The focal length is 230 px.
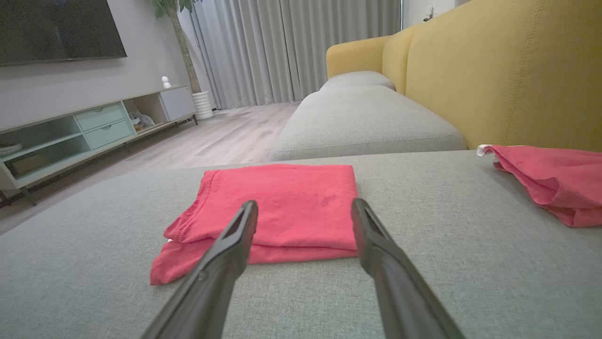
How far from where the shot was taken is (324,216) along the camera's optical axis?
23.7 cm

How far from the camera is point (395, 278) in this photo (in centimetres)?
6.9

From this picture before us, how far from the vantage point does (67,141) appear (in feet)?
5.445

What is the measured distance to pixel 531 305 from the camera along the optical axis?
0.158m

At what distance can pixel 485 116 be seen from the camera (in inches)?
21.82

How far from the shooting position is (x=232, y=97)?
3802mm

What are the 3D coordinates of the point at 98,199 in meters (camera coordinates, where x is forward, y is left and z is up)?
(0.433, 0.390, -0.021)

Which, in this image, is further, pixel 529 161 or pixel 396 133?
pixel 396 133

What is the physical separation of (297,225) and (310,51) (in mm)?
3631

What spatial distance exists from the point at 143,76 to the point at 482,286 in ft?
11.007

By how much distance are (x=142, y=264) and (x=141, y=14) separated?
3.511 meters

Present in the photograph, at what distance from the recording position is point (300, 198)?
255 mm

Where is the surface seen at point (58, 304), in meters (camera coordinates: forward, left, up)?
(0.219, 0.245, -0.118)

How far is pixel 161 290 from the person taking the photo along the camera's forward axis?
0.216 meters

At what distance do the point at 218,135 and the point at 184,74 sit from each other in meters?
1.589

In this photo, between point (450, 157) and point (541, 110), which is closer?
point (450, 157)

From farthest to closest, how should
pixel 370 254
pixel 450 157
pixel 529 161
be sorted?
pixel 450 157 → pixel 529 161 → pixel 370 254

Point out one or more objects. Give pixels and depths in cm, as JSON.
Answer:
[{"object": "TV cabinet", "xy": [85, 131], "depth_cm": 168.5}]
